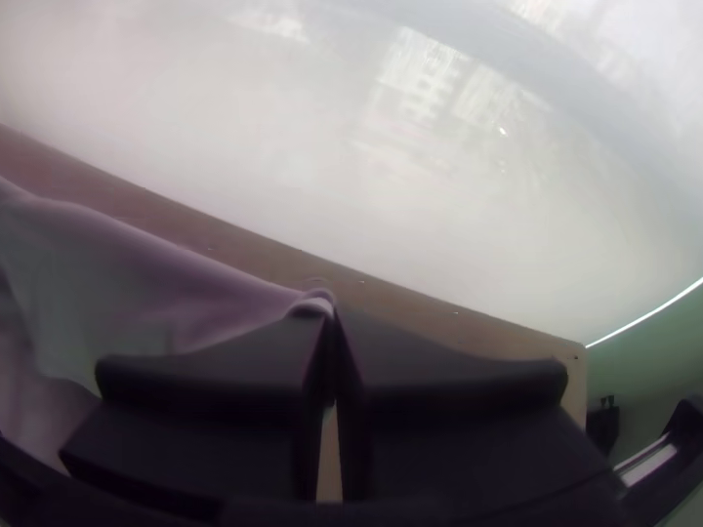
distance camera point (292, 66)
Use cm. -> 29.5 centimetres
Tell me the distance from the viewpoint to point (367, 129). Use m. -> 0.336 metres
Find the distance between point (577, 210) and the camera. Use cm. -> 34.7 centimetres
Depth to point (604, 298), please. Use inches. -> 18.0 inches
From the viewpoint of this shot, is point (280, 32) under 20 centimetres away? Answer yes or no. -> No
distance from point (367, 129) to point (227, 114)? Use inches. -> 6.2 inches
